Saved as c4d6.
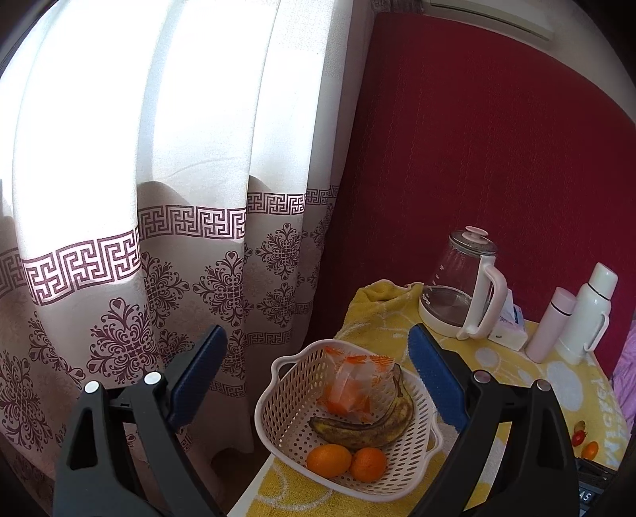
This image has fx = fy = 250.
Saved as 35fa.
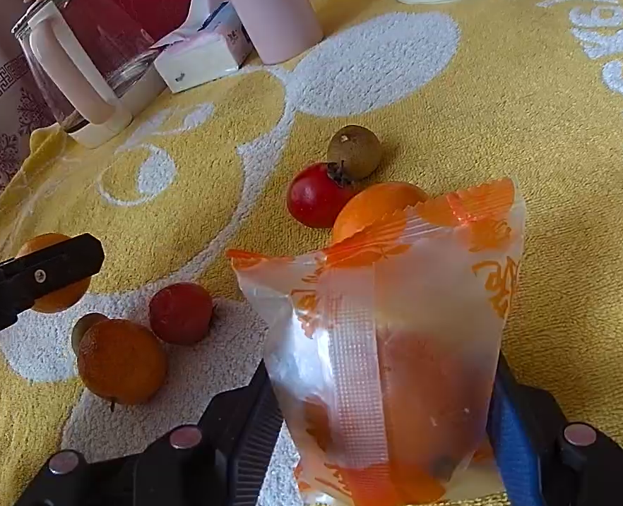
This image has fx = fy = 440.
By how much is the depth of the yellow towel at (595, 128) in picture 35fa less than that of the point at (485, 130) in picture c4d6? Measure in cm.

52.3cm.

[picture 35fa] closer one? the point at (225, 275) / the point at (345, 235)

The point at (345, 235).

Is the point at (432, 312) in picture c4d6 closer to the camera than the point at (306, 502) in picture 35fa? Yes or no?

No.

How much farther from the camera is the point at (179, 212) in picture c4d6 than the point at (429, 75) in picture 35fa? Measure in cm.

9.2cm.

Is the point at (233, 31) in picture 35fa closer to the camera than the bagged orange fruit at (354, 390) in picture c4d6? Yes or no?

No.

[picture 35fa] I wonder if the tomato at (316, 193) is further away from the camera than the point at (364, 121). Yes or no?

No.

